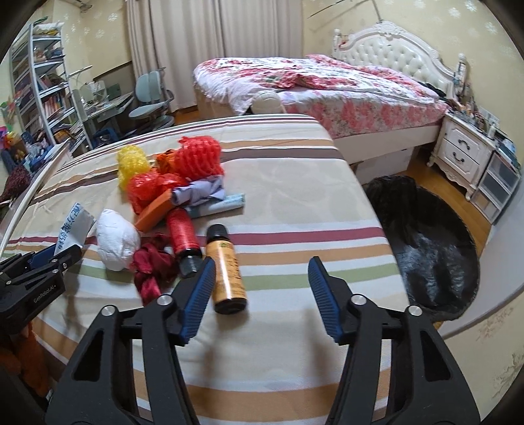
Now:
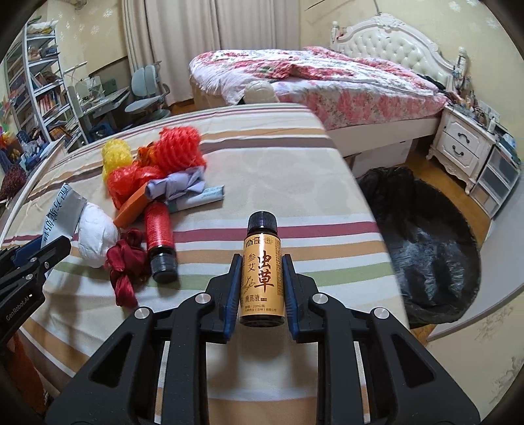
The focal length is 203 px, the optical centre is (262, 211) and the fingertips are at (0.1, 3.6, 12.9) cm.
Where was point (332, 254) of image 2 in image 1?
[344, 256]
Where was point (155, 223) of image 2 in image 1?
[180, 227]
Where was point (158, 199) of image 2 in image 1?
[181, 205]
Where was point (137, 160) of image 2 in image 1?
[155, 166]
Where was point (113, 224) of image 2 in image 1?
[134, 227]
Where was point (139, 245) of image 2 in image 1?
[163, 249]
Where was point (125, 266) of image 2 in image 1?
[152, 268]
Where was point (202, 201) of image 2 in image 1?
[224, 208]
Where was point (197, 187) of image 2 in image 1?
[219, 194]
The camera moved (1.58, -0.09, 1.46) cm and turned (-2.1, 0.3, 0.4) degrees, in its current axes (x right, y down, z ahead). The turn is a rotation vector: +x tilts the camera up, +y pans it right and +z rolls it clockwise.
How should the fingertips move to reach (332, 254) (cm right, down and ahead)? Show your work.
In image 1: (344, 256)
Lens distortion: too large to triangulate
Depth ≈ 14.3 cm
Right of the camera ≈ 5.2 cm
Down from the camera ≈ 3.2 cm
From the fingertips = (right, down, depth) - fingertips = (5.2, 3.2, 14.3) - (0.1, 3.6, 12.9) = (5.1, -0.4, 1.4) cm
Between the fingers? no
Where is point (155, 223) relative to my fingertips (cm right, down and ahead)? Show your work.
In image 1: (180, 227)
Lens distortion: too large to triangulate
Depth ≈ 14.1 cm
Right of the camera ≈ -8.4 cm
Down from the camera ≈ 0.9 cm
From the fingertips = (right, down, depth) - fingertips = (-8.4, 0.9, 14.1) - (0.1, 3.6, 12.9) = (-8.5, -2.7, 1.2) cm
Between the fingers? no
